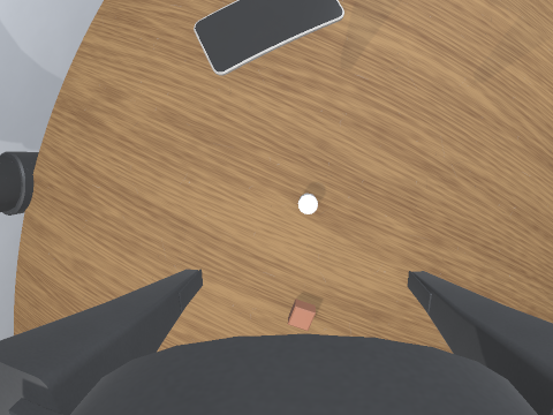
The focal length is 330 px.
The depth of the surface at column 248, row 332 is thirty-seven centimetres.
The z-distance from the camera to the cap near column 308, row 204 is thirty-two centimetres.
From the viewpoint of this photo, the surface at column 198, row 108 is thirty-four centimetres away.
